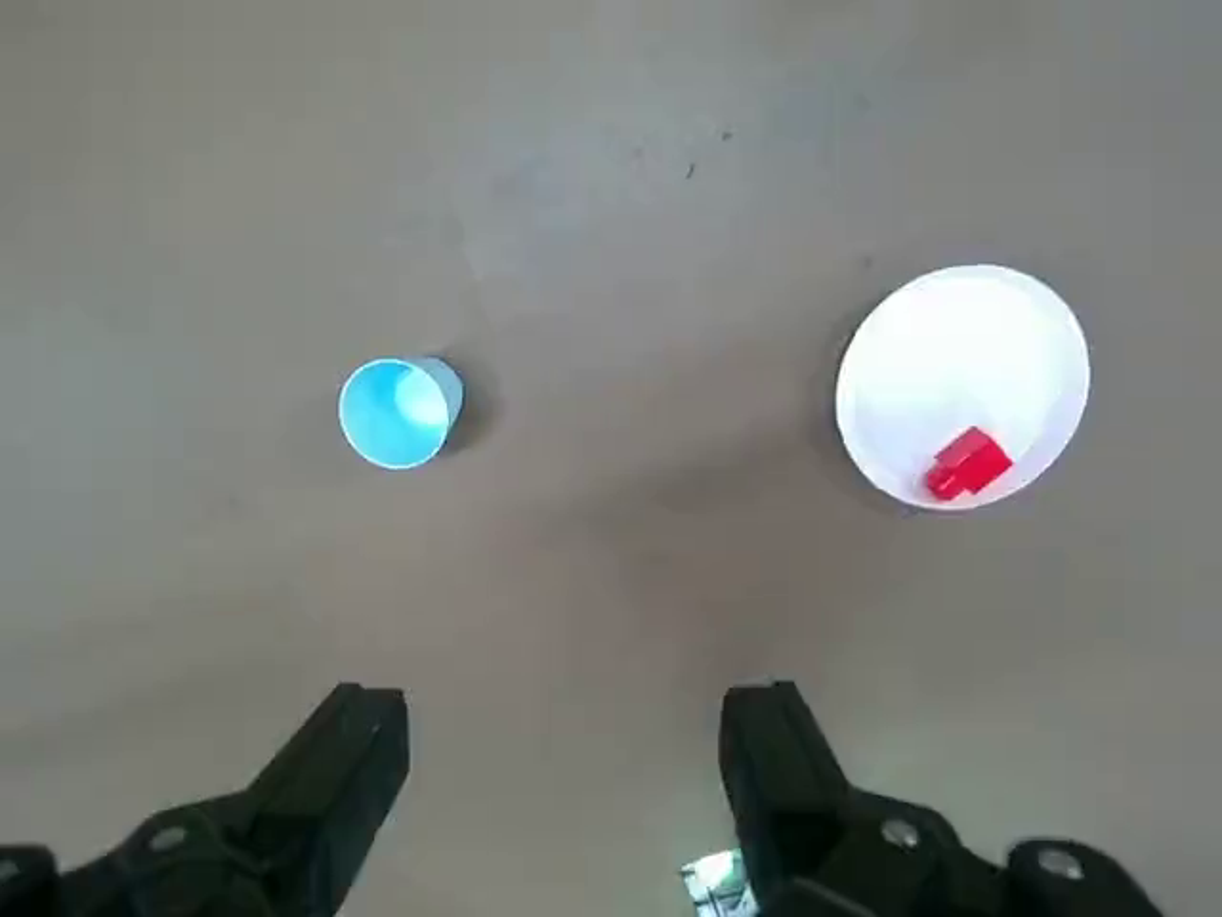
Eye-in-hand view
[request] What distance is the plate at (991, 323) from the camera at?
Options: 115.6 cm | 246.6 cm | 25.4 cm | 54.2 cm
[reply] 54.2 cm
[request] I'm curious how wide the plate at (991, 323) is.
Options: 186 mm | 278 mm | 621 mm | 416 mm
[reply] 186 mm
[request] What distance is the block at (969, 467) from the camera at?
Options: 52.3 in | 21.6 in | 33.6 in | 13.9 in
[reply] 21.6 in
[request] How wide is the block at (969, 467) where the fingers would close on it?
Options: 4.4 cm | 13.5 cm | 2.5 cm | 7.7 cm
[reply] 4.4 cm
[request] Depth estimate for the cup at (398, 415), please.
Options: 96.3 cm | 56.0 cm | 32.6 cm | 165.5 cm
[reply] 56.0 cm
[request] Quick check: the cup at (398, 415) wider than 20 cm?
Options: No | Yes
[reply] No
